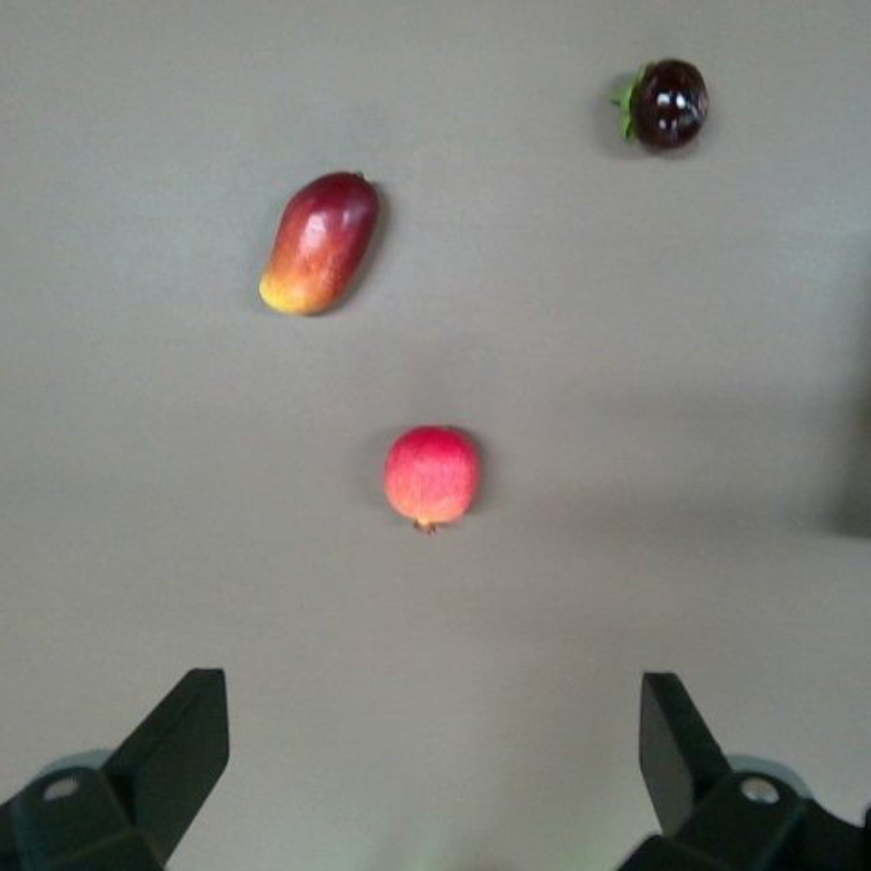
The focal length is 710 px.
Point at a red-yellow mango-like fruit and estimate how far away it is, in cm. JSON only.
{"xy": [329, 218], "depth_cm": 52.3}
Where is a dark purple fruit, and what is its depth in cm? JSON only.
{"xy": [663, 104], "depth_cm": 50.0}
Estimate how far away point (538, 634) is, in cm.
63.3
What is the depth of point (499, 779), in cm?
66.4
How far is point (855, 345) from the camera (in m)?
0.572
